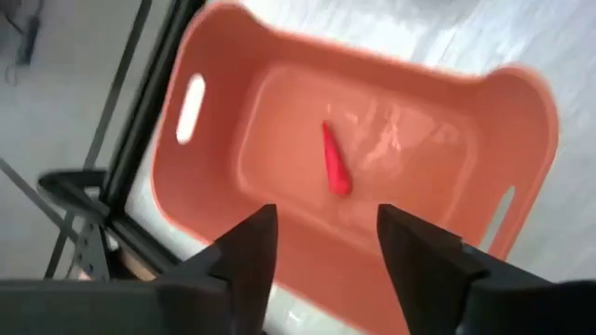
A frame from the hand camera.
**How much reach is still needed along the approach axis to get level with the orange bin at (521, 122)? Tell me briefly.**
The orange bin at (521, 122) is 4.3 centimeters ahead.

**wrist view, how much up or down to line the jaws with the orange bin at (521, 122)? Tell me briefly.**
You need 2.9 centimeters up.

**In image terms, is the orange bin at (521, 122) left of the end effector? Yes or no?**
No.

